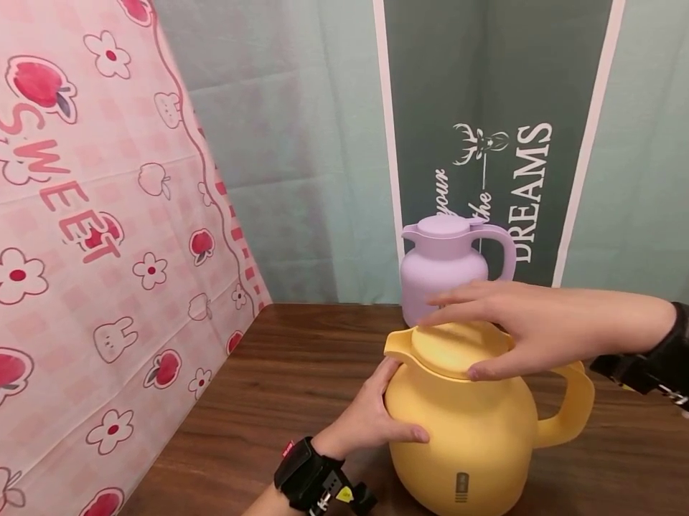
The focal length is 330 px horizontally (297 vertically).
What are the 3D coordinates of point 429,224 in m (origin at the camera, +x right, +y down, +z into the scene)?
(0.150, -0.066, 0.590)

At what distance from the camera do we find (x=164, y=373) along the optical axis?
0.538 meters

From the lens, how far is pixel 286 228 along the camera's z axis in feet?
2.341

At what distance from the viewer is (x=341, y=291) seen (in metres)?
0.804

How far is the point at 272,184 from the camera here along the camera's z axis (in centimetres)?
65.6

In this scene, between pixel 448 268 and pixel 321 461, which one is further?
pixel 448 268

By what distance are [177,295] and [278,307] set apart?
0.988 ft

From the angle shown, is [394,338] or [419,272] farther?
[419,272]

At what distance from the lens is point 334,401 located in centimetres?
55.7

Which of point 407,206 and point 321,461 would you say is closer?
point 321,461

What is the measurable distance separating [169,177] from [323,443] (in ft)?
1.616

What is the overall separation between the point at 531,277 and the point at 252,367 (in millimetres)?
601

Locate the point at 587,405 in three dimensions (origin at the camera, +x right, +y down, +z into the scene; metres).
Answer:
(0.231, 0.156, 0.320)

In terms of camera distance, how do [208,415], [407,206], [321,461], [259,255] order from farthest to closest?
[259,255] > [407,206] > [208,415] > [321,461]

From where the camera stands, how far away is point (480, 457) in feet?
1.009

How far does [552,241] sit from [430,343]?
0.464 m

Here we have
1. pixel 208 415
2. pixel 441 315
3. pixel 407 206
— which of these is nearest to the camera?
pixel 441 315

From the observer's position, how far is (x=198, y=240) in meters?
0.613

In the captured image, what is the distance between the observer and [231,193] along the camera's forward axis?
2.223 ft

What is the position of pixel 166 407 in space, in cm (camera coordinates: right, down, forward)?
(-29.5, 27.5, 54.1)

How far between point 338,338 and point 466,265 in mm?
313

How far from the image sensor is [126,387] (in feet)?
1.537

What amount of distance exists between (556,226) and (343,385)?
1.658ft
